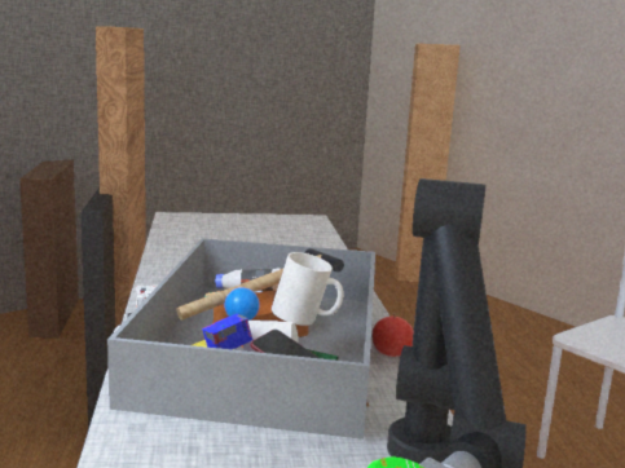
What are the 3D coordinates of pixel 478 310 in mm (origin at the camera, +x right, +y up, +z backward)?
(206, -97, -927)

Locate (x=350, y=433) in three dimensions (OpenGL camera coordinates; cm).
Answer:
(5.5, -30.1, -109.7)

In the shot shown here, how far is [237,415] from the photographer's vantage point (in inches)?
43.64

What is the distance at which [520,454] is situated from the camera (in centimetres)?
87.2

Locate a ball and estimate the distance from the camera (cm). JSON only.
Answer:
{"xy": [242, 303], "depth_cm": 130.5}

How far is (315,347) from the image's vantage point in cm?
140.5

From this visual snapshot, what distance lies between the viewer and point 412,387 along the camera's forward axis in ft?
3.302

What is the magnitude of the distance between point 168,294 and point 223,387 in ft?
1.150

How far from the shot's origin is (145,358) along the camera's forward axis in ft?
3.607

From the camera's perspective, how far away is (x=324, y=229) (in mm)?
2285

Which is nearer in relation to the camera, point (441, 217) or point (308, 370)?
point (441, 217)

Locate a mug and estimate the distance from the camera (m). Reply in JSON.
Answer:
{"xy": [304, 290], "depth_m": 1.264}

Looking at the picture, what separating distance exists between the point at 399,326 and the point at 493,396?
46.3 centimetres

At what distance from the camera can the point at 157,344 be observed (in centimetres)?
109.1

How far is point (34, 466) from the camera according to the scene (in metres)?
2.378

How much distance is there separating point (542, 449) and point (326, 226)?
1155 millimetres

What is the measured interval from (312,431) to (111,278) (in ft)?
5.239
